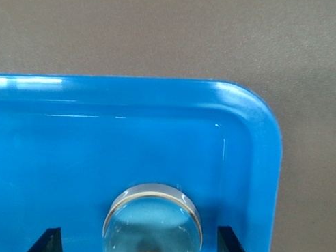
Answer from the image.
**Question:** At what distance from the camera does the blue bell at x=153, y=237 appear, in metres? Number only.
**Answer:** 0.140

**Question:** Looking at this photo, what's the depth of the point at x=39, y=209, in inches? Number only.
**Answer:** 7.0

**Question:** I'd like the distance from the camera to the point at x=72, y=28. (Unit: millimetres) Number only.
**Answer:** 160

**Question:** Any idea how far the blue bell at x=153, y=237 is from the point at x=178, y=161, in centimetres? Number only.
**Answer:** 4.9

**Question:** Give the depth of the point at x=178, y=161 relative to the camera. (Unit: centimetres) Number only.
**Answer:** 16.9

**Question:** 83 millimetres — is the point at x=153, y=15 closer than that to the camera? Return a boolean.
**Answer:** false

